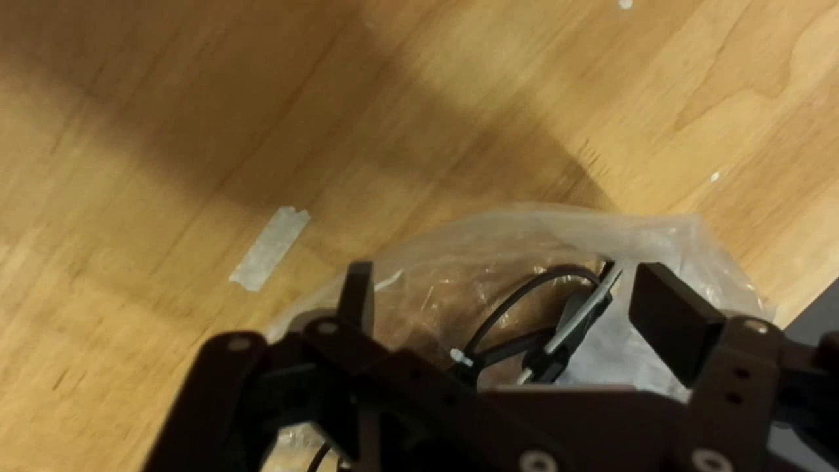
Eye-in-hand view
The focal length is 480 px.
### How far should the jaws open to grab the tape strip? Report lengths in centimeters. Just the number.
1.3

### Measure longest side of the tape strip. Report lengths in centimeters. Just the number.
4.1

